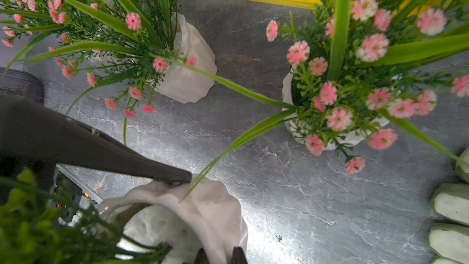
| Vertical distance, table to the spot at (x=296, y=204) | 0 inches. |
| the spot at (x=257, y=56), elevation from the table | 0 inches. |
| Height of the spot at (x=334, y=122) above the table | 6 inches. |
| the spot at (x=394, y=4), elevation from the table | 6 inches. |
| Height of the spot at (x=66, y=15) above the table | 6 inches. |
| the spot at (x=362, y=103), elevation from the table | 6 inches. |
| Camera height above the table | 10 inches. |
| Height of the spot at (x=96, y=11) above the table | 6 inches. |
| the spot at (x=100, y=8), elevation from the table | 6 inches. |
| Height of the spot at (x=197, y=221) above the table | 7 inches. |
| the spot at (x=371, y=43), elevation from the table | 6 inches. |
